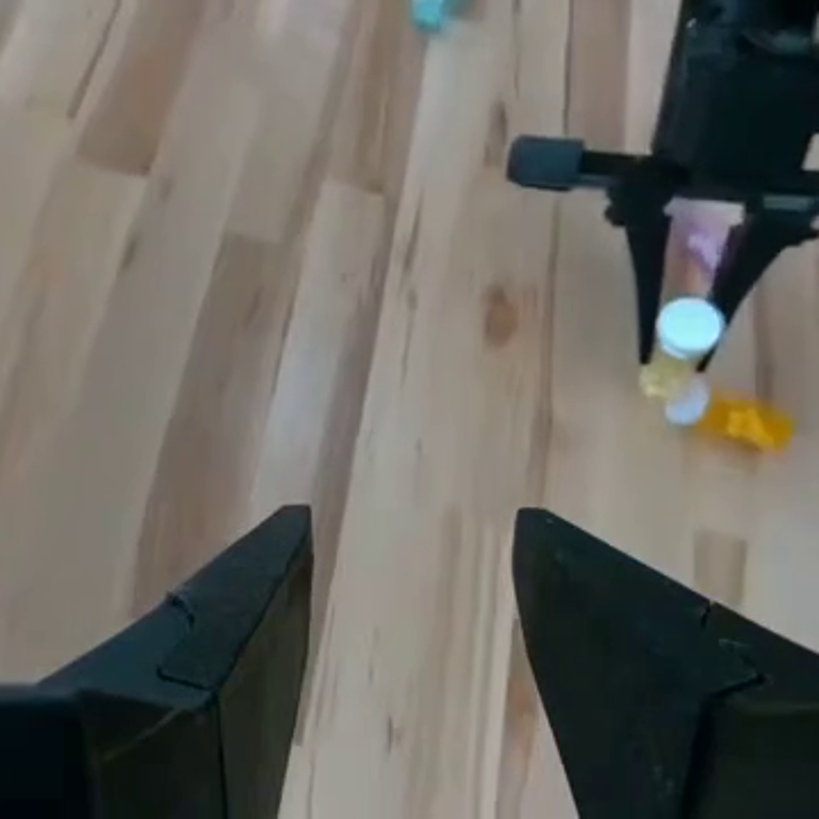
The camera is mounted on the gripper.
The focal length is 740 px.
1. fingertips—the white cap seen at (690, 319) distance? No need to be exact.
29 cm from the fingertips.
